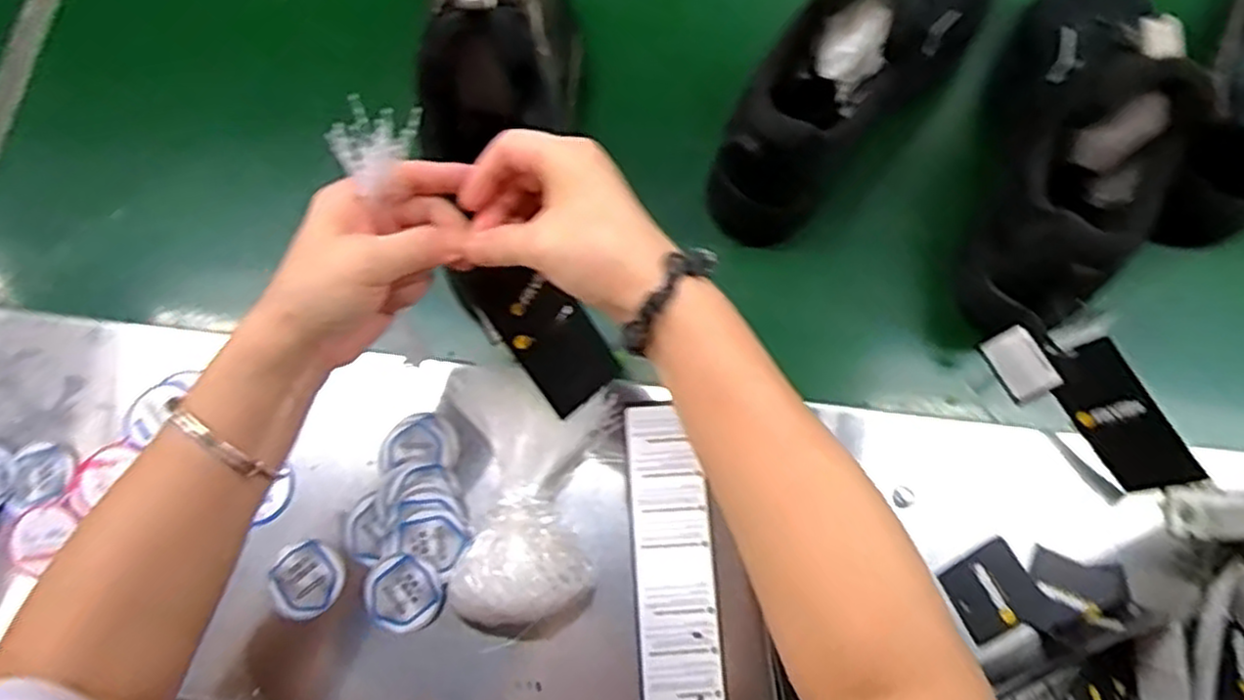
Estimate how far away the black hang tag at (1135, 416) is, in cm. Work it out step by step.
Edge pixels: (1080, 345), (1179, 485)
True span ≈ 10.9 cm
Span in the image = sqrt((1179 - 1080)^2 + (485 - 345)^2) = 171 px
Focal length ≈ 750 px
Depth = focal length * true span / span in the image = 750 * 10.9 / 171 = 47.8 cm
